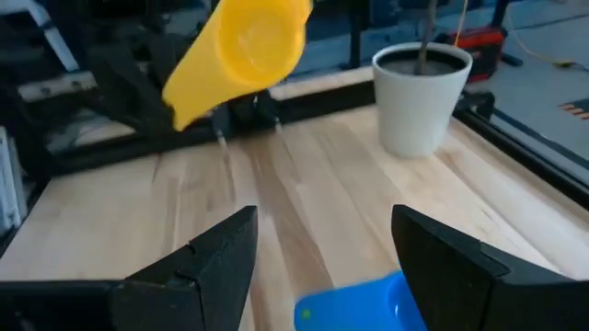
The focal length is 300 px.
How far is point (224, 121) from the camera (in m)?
0.563
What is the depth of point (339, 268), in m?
0.332
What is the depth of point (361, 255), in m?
0.343
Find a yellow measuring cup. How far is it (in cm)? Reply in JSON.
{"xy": [244, 53], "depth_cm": 15.5}
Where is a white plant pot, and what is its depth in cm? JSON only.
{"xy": [416, 97], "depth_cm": 39.2}
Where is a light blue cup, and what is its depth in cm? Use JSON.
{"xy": [373, 306], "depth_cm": 22.8}
